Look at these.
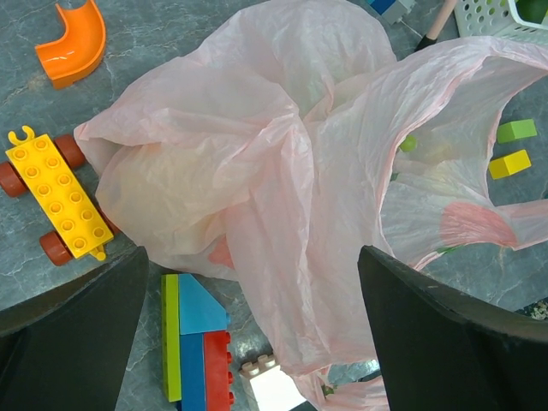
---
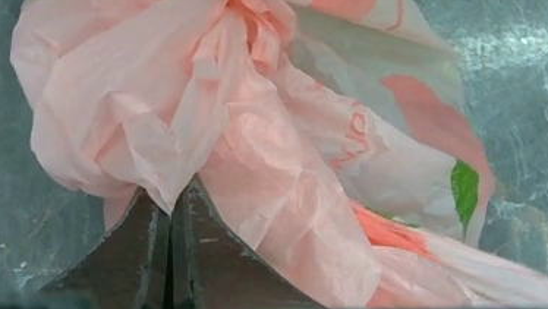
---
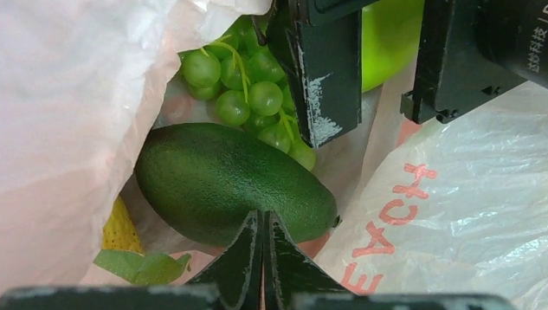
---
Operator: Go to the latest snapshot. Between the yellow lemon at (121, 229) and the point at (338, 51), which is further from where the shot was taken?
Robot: The yellow lemon at (121, 229)
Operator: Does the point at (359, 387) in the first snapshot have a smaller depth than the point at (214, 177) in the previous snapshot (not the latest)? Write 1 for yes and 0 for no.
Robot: 0
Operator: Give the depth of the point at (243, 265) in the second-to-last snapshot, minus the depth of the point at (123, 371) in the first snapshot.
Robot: -0.027 meters
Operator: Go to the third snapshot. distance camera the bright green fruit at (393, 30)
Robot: 0.155 meters
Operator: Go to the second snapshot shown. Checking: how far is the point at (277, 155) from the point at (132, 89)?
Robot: 0.039 meters
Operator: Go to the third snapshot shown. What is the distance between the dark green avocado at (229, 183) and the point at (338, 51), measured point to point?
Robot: 0.069 meters
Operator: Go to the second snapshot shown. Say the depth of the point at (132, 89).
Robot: 0.125 meters
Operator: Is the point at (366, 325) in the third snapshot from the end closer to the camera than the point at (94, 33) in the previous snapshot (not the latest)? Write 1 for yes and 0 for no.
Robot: 0
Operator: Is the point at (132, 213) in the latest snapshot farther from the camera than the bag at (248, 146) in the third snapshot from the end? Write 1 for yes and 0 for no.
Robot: 0
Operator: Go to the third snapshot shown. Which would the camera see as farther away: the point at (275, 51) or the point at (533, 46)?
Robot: The point at (275, 51)
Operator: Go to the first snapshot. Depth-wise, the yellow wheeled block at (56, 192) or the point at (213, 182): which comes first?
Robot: The point at (213, 182)
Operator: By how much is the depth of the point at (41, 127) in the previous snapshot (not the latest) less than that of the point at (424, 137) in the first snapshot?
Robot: 0.280 meters
